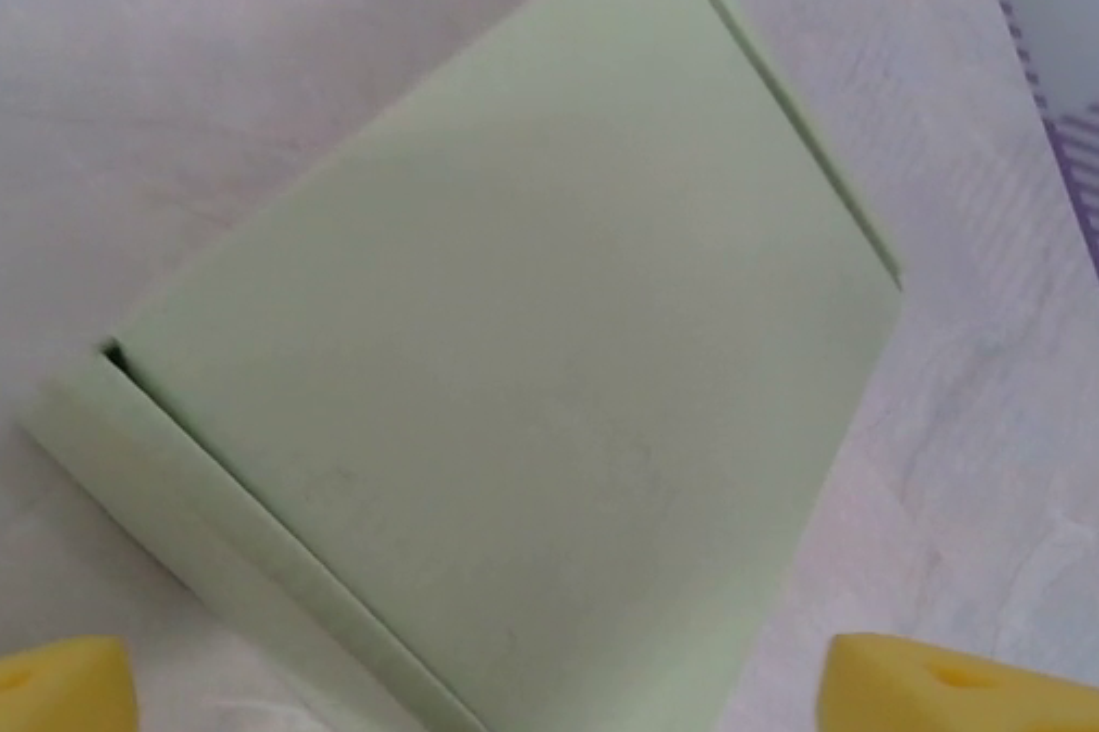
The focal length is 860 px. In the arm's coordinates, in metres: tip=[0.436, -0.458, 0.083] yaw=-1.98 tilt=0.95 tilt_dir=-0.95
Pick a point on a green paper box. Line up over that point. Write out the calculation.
Green paper box: at (504, 465)
Spot straight below the gripper: (401, 677)
Gap right in the picture ≈ 0.015 m
Gap up in the picture ≈ 0.027 m
Picture right, in the arm's axes = (cos(yaw), sin(yaw)) = (cos(-1.98), sin(-1.98)) = (-0.398, -0.917)
Picture up, in the arm's axes = (-sin(yaw), cos(yaw)) = (0.917, -0.398)
Move = gap right × picture right + gap up × picture up = 0.015 × (-0.398, -0.917) + 0.027 × (0.917, -0.398) = (0.019, -0.025) m
New position = tip + move = (0.436, -0.458) + (0.019, -0.025) = (0.455, -0.483) m
Length of the move = √(0.019² + (-0.025)²) = 0.031 m
Lined up to begin with (within 0.02 m)? 0.031 ≥ 0.02, so no
